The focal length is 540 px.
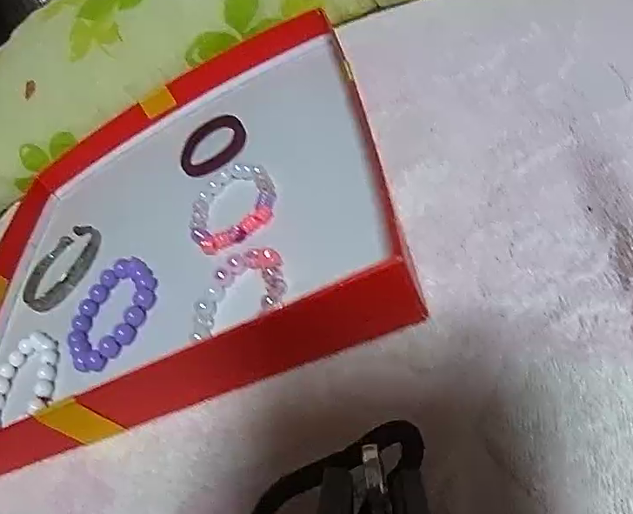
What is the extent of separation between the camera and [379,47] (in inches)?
13.44

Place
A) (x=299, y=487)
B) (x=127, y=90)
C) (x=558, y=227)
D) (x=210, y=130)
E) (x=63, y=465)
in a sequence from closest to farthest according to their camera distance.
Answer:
(x=299, y=487)
(x=558, y=227)
(x=63, y=465)
(x=210, y=130)
(x=127, y=90)

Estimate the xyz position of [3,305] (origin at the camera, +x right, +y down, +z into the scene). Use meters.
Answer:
(-0.215, 0.025, 0.320)

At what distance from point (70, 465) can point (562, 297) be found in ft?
0.659

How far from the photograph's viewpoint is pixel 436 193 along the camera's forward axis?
214 mm

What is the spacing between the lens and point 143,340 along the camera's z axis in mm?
221

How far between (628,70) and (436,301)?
0.168 m

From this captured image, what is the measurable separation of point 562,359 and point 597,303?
0.079ft

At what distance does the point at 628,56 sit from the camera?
0.234 meters

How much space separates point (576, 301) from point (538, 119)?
0.350ft

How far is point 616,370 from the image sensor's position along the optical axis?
0.427 ft

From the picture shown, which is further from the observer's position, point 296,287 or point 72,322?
point 72,322

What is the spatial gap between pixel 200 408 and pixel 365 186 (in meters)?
0.112

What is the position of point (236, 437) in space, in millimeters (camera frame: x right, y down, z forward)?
(-28, 59, 169)

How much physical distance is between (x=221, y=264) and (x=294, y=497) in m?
0.115

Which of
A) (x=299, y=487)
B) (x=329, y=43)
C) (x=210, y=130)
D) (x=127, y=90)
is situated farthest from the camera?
(x=127, y=90)

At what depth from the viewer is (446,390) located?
149 mm

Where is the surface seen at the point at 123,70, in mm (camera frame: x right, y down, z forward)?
(-167, -164, 422)

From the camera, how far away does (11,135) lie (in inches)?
18.00

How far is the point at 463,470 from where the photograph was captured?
5.13 inches

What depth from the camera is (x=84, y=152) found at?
1.301 ft

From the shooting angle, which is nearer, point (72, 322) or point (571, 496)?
point (571, 496)

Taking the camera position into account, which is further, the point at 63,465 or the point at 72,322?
the point at 72,322
